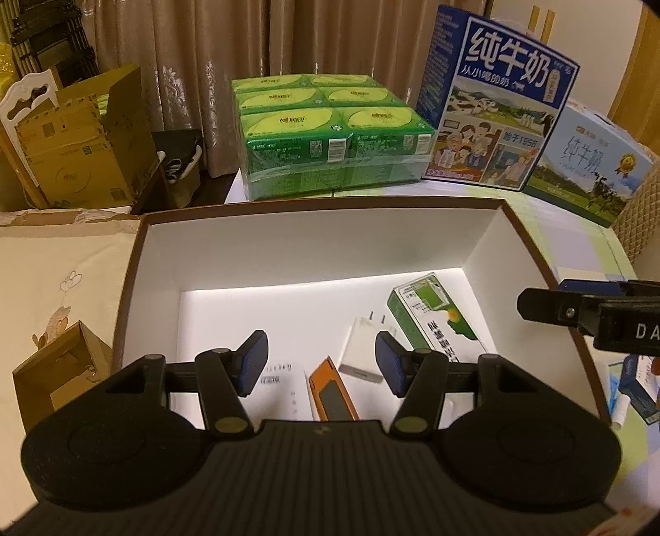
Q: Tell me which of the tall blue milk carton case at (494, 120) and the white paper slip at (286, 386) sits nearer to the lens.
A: the white paper slip
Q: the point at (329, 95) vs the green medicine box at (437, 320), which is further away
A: the point at (329, 95)
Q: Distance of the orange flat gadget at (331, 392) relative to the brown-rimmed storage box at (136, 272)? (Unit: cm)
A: 18 cm
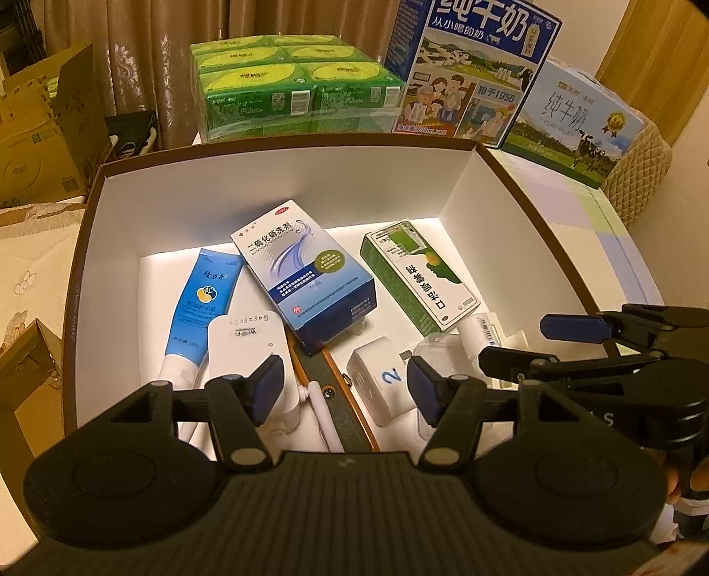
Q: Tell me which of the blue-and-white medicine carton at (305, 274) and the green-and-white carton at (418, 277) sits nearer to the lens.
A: the blue-and-white medicine carton
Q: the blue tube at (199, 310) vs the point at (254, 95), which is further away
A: the point at (254, 95)
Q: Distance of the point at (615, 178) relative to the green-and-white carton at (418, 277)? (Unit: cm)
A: 77 cm
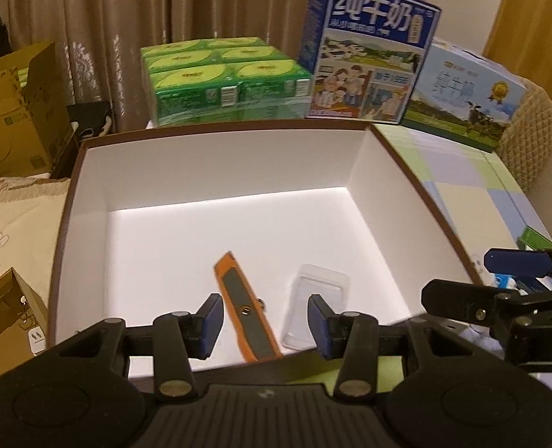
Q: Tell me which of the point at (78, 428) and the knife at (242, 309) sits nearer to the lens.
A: the point at (78, 428)
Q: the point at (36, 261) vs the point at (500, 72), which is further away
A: the point at (36, 261)
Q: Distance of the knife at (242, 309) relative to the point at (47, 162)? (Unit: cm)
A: 93 cm
